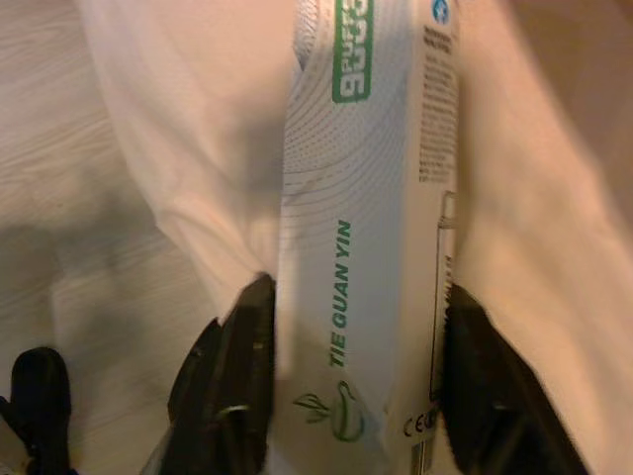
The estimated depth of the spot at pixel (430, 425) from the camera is three inches.
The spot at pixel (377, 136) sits three inches from the camera.
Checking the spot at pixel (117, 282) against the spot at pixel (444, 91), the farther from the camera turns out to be the spot at pixel (117, 282).
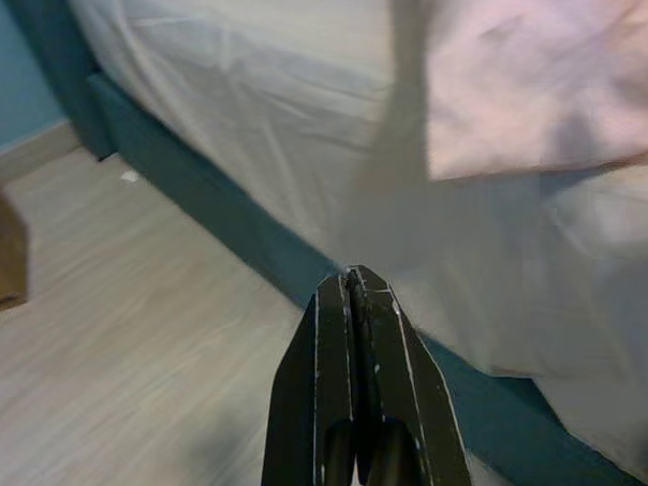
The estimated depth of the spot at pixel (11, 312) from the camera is twenty-nine inches.
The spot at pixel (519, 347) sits fifteen inches from the camera.
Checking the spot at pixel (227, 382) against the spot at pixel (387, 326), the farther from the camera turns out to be the spot at pixel (227, 382).
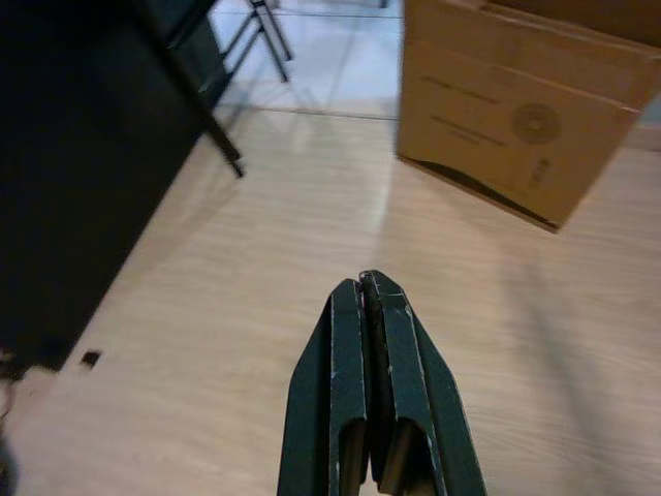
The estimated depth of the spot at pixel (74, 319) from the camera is thirty-four inches.
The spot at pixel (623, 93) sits twenty-five inches from the camera.
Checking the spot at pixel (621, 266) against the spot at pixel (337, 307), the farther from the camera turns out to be the spot at pixel (621, 266).
